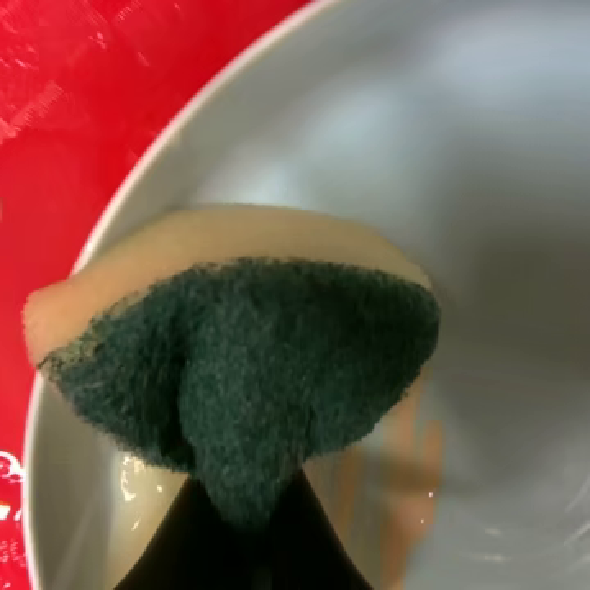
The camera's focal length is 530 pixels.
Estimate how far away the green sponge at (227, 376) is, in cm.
7.7
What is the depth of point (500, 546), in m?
0.114
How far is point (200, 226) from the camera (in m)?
0.084
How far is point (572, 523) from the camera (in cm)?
11.5
